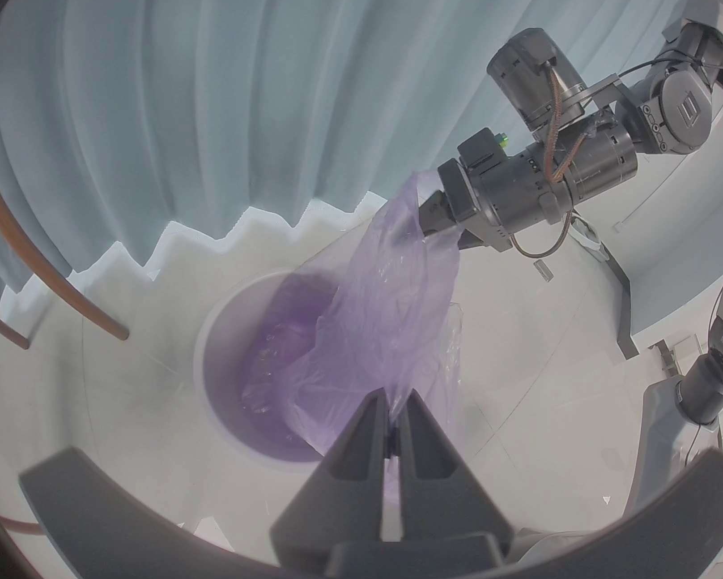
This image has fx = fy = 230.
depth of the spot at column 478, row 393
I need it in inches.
around 20.2 in
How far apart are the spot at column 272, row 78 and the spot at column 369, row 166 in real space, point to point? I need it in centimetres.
around 29.7 cm
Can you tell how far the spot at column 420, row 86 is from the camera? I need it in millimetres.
around 432 mm
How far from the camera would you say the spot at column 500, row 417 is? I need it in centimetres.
around 49.2 cm
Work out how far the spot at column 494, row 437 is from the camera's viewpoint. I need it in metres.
around 0.460 m
